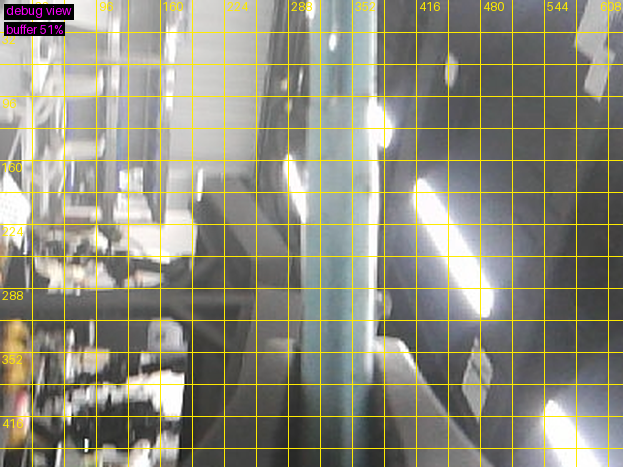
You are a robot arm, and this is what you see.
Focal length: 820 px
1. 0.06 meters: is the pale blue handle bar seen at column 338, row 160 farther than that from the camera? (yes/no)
Yes.
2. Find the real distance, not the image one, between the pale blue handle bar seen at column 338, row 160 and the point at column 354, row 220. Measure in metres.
A string stretched from the pale blue handle bar seen at column 338, row 160 to the point at column 354, row 220 would measure 0.008 meters.
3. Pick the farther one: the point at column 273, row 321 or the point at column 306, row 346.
Between the point at column 273, row 321 and the point at column 306, row 346, the object deeper in the scene is the point at column 273, row 321.
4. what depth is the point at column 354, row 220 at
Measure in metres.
In camera coordinates, the point at column 354, row 220 has a depth of 0.107 meters.
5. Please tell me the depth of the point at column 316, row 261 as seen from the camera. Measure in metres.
The range from the camera to the point at column 316, row 261 is 0.105 meters.
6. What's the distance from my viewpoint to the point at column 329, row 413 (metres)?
The point at column 329, row 413 sits 0.104 meters from the camera.
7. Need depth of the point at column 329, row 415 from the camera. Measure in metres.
In camera coordinates, the point at column 329, row 415 has a depth of 0.104 meters.
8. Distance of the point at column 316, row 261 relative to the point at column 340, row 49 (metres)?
The point at column 340, row 49 and the point at column 316, row 261 sit about 0.027 meters from each other.
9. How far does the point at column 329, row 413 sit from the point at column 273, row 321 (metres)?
The distance separating the point at column 273, row 321 and the point at column 329, row 413 is roughly 1.567 meters.
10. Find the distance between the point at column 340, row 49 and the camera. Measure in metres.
The point at column 340, row 49 appears at a camera distance of 0.104 meters.
